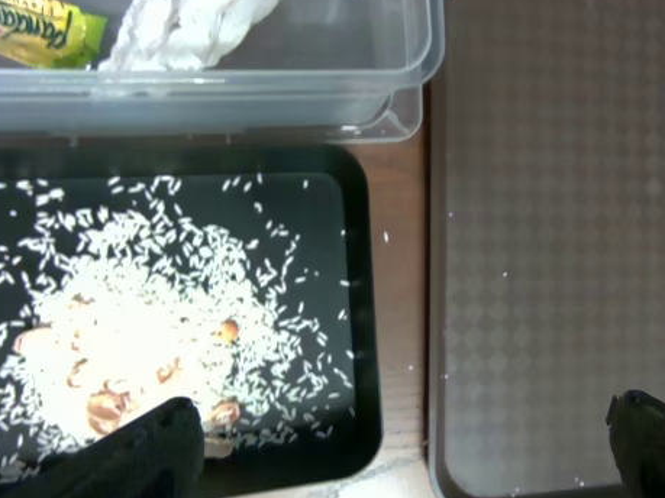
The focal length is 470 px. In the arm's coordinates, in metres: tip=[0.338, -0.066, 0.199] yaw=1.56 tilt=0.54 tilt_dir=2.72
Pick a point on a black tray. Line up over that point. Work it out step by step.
Black tray: at (322, 210)
Spot straight below the gripper: (322, 318)
Offset right in the image ~ -0.002 m
Offset up in the image ~ 0.067 m
Image right, in the arm's axes = (cos(yaw), sin(yaw)) = (cos(1.56), sin(1.56)) = (0.011, 1.000)
Image up, in the arm's axes = (-sin(yaw), cos(yaw)) = (-1.000, 0.011)
Move = offset right * image right + offset up * image up = -0.002 * (0.011, 1.000) + 0.067 * (-1.000, 0.011) = (-0.067, -0.001) m
Target = tip + move = (0.338, -0.066) + (-0.067, -0.001) = (0.271, -0.067) m
Distance to move = sqrt((-0.067)**2 + (-0.001)**2) = 0.067 m
Already lined up (within 0.02 m)? 0.067 >= 0.02, so no
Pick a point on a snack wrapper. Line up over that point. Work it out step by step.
Snack wrapper: at (23, 25)
Spot straight below the gripper: (322, 318)
Offset right in the image ~ -0.160 m
Offset up in the image ~ 0.156 m
Image right, in the arm's axes = (cos(yaw), sin(yaw)) = (cos(1.56), sin(1.56)) = (0.011, 1.000)
Image up, in the arm's axes = (-sin(yaw), cos(yaw)) = (-1.000, 0.011)
Move = offset right * image right + offset up * image up = -0.160 * (0.011, 1.000) + 0.156 * (-1.000, 0.011) = (-0.158, -0.158) m
Target = tip + move = (0.338, -0.066) + (-0.158, -0.158) = (0.180, -0.224) m
Distance to move = sqrt((-0.158)**2 + (-0.158)**2) = 0.223 m
Already lined up (within 0.02 m)? 0.223 >= 0.02, so no
